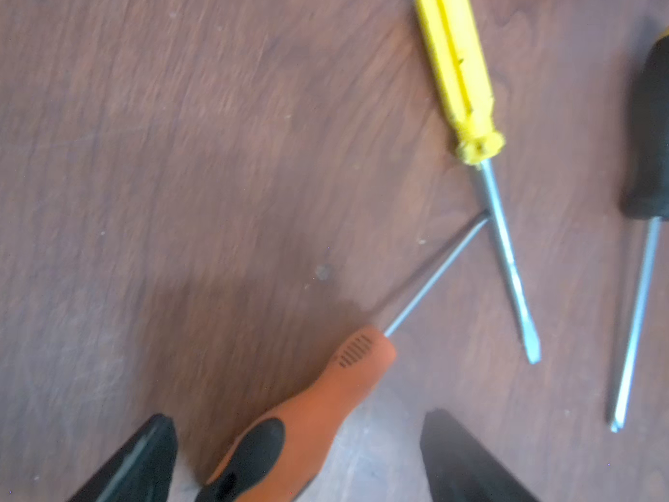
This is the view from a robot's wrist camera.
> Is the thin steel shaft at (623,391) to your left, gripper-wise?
no
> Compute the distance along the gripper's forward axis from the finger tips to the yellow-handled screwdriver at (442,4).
Around 8.2 cm to go.
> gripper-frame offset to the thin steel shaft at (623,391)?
In the end effector's own frame, reaching the thin steel shaft at (623,391) takes a move of 16.6 cm to the right, 5.5 cm down and 5.3 cm forward.
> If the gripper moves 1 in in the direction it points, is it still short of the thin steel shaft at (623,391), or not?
yes
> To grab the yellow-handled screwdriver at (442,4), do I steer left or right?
Looks like right.
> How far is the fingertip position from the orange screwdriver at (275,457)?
1.7 cm, roughly.
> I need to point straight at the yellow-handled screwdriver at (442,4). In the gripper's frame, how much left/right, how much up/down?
It's 5.2 cm to the right and 10.5 cm up in the gripper's frame.
